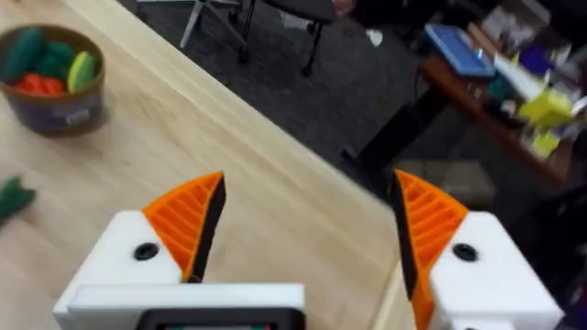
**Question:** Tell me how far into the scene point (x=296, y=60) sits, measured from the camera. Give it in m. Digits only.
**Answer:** 2.333

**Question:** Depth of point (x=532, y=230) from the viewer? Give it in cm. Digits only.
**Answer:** 221.3

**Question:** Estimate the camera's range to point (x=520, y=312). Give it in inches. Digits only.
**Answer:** 5.3

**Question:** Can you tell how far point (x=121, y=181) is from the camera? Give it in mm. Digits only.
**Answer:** 513

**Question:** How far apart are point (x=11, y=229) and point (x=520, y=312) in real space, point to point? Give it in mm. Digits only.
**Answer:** 544

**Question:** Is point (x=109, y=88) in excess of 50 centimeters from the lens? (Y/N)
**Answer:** Y

